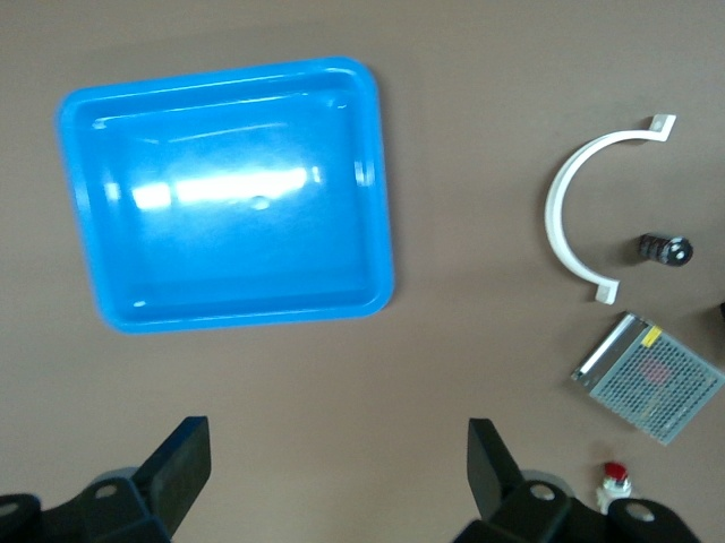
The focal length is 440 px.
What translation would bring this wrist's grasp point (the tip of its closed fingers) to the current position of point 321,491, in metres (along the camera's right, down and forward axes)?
(-0.047, 0.212, 0.393)

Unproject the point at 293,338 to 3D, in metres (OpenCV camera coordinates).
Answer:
(-0.085, 0.073, 0.516)

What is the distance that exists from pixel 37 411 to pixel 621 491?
0.720 meters

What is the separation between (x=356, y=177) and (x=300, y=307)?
155 mm

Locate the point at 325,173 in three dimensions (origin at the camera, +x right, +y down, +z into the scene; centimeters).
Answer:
(-4.4, -11.1, 47.5)

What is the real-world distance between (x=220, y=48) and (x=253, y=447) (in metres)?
0.463

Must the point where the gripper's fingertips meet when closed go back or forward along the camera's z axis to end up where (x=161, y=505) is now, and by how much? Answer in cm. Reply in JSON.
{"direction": "back", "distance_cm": 4.8}

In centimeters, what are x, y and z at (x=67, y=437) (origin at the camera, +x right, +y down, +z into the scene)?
(-38.2, 20.6, 55.7)

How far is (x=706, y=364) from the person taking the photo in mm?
460

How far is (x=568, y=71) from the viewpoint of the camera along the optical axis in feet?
1.460

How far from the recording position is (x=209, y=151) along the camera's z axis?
476mm

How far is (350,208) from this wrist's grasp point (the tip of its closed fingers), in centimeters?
34.6

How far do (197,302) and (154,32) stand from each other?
0.293m

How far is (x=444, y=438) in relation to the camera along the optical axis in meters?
0.534

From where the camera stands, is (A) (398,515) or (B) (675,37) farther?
(A) (398,515)

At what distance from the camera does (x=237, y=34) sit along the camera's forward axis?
45.1 cm

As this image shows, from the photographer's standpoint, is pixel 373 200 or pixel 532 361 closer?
pixel 373 200

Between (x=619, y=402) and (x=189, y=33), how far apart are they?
60.2 centimetres

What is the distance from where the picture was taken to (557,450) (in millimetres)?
531

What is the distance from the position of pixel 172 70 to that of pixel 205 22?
0.061 m

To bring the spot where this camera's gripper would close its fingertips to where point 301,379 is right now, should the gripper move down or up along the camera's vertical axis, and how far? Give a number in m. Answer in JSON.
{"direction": "down", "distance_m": 0.062}

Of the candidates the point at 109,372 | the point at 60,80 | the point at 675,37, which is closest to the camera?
the point at 675,37

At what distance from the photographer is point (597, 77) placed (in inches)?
17.51

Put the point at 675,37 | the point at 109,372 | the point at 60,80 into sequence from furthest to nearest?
the point at 109,372 → the point at 60,80 → the point at 675,37

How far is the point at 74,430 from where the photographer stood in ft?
1.819

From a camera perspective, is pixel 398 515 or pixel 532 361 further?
pixel 398 515

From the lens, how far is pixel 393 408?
20.83 inches
